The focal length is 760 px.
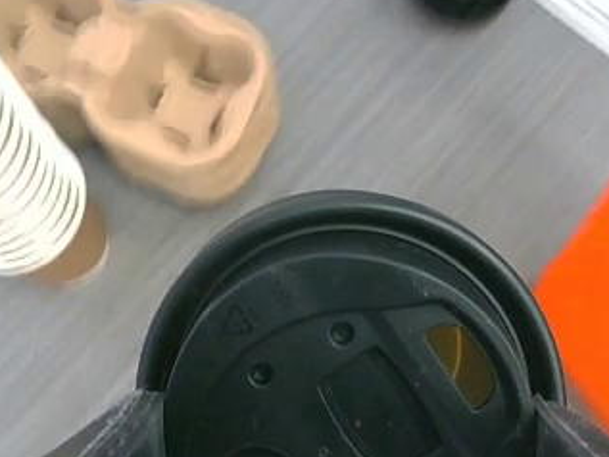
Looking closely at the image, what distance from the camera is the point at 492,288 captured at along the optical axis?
141 mm

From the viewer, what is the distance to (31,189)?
0.404m

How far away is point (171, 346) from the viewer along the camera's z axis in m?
0.145

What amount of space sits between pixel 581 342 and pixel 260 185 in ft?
0.849

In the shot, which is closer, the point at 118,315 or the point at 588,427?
the point at 588,427

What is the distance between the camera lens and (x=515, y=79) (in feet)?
1.898

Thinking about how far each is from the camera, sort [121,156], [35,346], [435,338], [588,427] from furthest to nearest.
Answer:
[35,346], [121,156], [435,338], [588,427]

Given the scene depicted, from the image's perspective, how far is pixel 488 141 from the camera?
56.4cm

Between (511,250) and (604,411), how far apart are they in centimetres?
13.8

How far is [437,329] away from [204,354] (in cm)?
4.3

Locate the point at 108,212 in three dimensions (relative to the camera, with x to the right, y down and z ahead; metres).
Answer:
(-0.142, -0.011, 0.566)

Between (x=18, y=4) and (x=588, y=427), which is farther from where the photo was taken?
(x=18, y=4)

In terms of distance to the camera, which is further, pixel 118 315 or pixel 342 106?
pixel 342 106

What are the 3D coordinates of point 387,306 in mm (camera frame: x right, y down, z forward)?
(15, 14, 135)

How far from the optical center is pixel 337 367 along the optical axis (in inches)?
5.37

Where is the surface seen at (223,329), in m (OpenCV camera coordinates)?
(-0.015, 0.019, 0.138)

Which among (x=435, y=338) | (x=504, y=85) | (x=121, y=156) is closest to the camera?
(x=435, y=338)

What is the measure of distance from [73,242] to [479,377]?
38.9 centimetres

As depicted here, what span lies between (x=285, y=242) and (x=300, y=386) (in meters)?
0.027

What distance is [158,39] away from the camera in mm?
512

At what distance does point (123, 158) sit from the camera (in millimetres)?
500

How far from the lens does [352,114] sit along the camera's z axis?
579 millimetres

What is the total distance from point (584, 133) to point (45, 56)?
1.263ft
